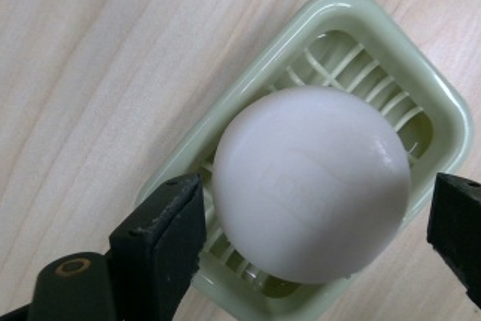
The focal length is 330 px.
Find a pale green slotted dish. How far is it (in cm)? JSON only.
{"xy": [438, 105], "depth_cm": 13.0}
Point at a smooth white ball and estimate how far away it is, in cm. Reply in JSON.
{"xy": [312, 179], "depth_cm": 10.2}
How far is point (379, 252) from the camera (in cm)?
10.6
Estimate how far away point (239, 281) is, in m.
0.133
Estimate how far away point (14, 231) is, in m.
0.144
